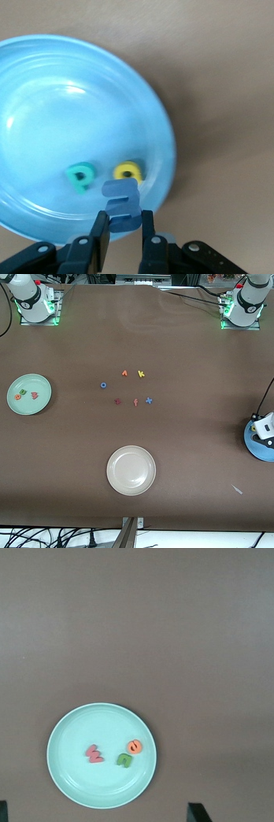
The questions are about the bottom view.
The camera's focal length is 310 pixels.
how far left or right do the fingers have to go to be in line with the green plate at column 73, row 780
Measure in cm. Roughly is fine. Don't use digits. Left seven centimetres
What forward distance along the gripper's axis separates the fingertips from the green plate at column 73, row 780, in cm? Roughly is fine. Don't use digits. Forty centimetres
